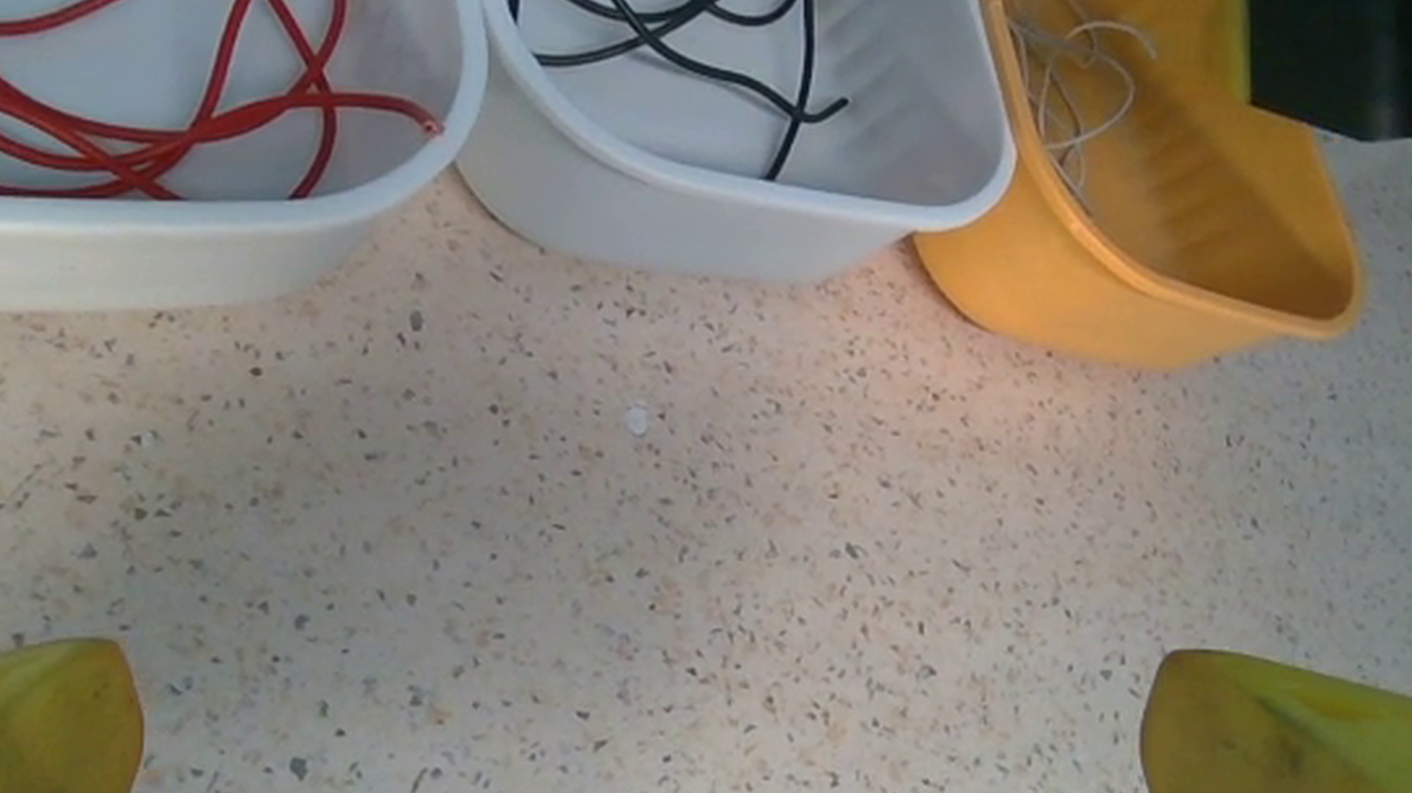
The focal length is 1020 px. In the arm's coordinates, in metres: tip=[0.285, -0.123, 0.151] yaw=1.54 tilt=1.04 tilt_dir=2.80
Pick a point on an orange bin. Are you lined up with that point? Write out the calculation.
Orange bin: pixel (1212, 246)
Spot straight below the gripper: (318, 791)
Error right in the picture ≈ 0.304 m
Error up in the picture ≈ 0.203 m
Picture right, in the arm's axes = (cos(yaw), sin(yaw)) = (cos(1.54), sin(1.54)) = (0.031, 1.000)
Picture up, in the arm's axes = (-sin(yaw), cos(yaw)) = (-1.000, 0.031)
Move = error right · picture right + error up · picture up = 0.304 · (0.031, 1.000) + 0.203 · (-1.000, 0.031) = (-0.194, 0.310) m
New position = tip + move = (0.285, -0.123) + (-0.194, 0.310) = (0.091, 0.187) m
Length of the move = √((-0.194)² + 0.310²) = 0.366 m
Lined up (within 0.02 m)? 0.366 ≥ 0.02, so no
